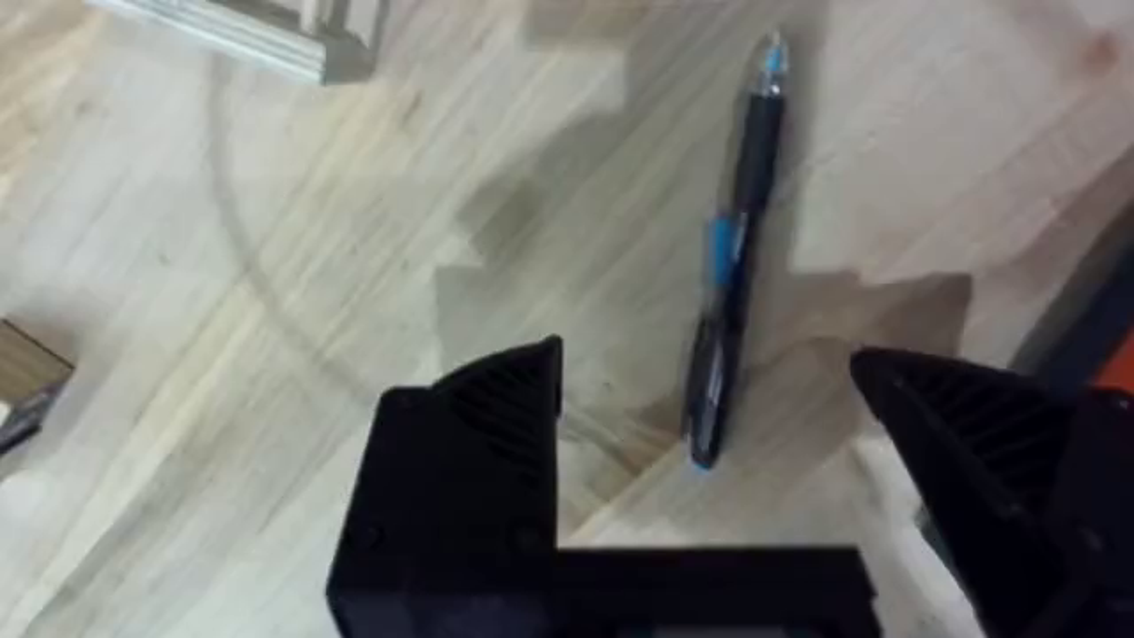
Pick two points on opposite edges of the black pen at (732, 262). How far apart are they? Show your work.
Real size: about 14.2 cm
Edge pixels: (696, 464), (774, 35)
Apparent size = sqrt((774 - 696)^2 + (464 - 35)^2) = 436 px
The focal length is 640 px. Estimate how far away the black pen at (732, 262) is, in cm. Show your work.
Depth = focal length * real size / apparent size = 640 * 14.2 / 436 = 20.8 cm
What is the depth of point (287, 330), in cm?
23.1
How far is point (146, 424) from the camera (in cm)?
24.7
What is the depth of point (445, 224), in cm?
21.6
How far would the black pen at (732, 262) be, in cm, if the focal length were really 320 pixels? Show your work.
Depth = focal length * real size / apparent size = 320 * 14.2 / 436 = 10.4 cm
